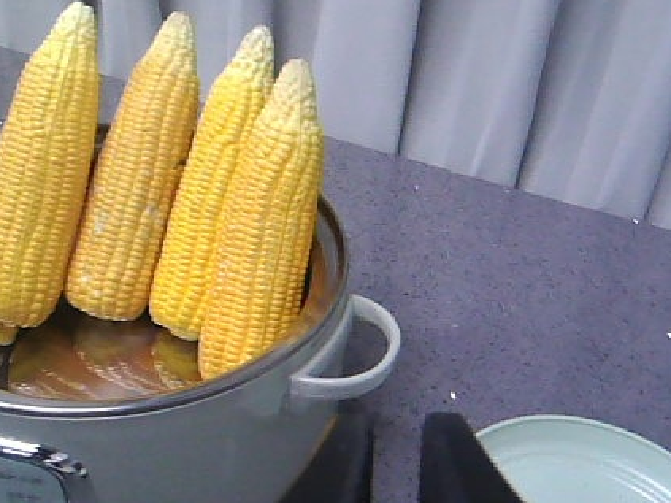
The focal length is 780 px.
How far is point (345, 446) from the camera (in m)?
0.100
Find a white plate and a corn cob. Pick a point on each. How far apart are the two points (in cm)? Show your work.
White plate: pixel (619, 500), depth ≈ 46.7 cm
Corn cob: pixel (143, 151), depth ≈ 43.8 cm
Offset in the image plane ≈ 34.0 cm
Depth offset = 46.7 − 43.8 = 2.9 cm
Total distance = √(offset in the image plane² + depth offset²) = √(34.0² + 2.9²) = 34.1 cm
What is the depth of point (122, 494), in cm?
33.6
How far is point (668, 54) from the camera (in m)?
0.669
